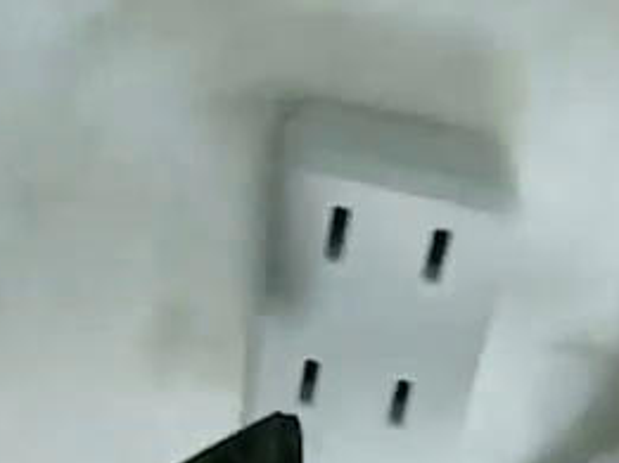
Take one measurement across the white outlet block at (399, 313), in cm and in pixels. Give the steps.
Actual size: about 3.1 cm
Opposite edges: (264, 292), (487, 328)
Size in the image = sqrt((487 - 264)^2 + (328 - 292)^2) = 226 px
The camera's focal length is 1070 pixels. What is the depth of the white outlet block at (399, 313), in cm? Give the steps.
Distance = focal length * actual size / size in the image = 1070 * 3.1 / 226 = 14.7 cm
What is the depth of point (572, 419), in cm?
16.6
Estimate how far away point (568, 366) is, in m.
0.16
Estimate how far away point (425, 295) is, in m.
0.14
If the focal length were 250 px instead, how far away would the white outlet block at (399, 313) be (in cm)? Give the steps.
Distance = focal length * actual size / size in the image = 250 * 3.1 / 226 = 3.4 cm
